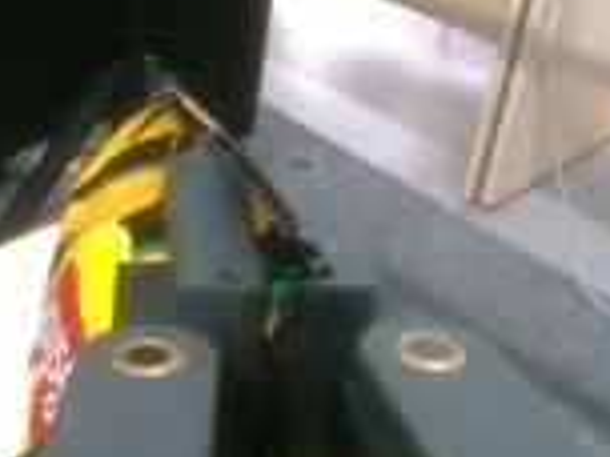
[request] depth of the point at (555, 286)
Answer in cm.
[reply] 163.3 cm
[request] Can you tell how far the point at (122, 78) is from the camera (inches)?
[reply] 56.1 in
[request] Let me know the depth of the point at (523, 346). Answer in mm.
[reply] 1501 mm
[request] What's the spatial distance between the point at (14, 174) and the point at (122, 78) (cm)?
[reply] 29.1 cm
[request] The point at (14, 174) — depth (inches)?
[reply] 60.2 in
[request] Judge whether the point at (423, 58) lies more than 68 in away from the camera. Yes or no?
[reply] yes
